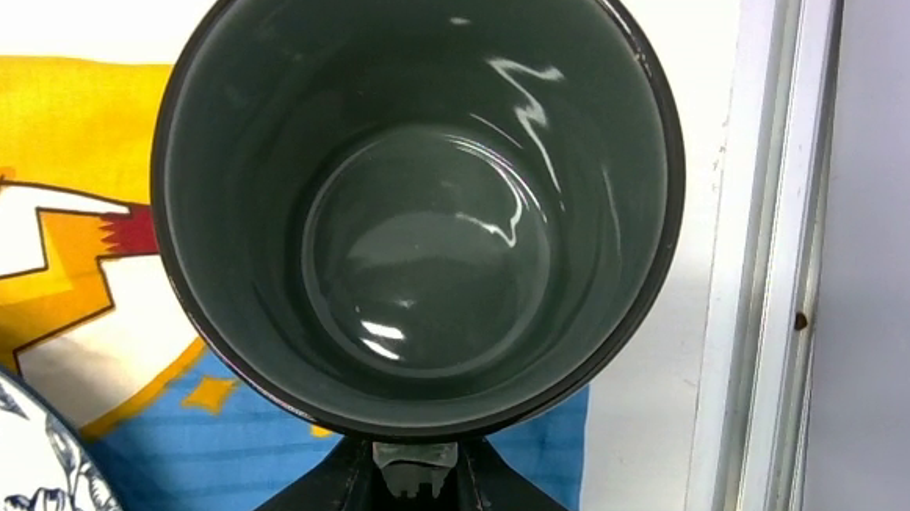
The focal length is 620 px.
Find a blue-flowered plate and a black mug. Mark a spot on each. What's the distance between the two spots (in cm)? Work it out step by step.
Blue-flowered plate: pixel (3, 464), depth ~ 18.1 cm
Black mug: pixel (417, 166), depth ~ 14.1 cm
Offset across the image ~ 14.4 cm
Depth offset = 18.1 - 14.1 = 4.0 cm
Total distance = sqrt(offset across the image**2 + depth offset**2) = sqrt(14.4**2 + 4.0**2) = 14.9 cm
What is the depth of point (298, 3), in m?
0.10
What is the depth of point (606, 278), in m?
0.12
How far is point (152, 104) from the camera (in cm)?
18.2
